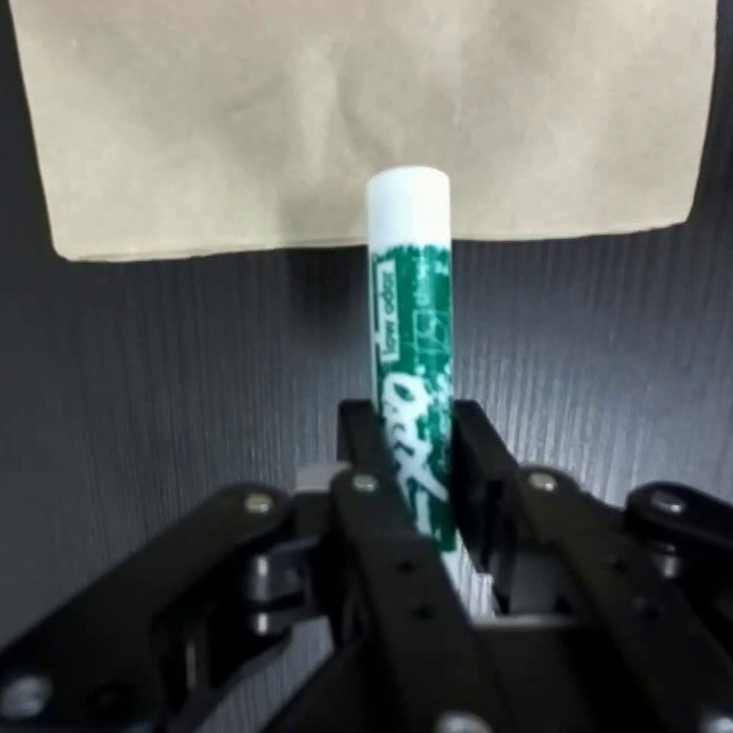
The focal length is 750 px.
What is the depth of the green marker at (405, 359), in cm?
15.4
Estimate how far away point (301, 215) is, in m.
0.193
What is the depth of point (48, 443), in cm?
22.9
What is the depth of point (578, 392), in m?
0.208
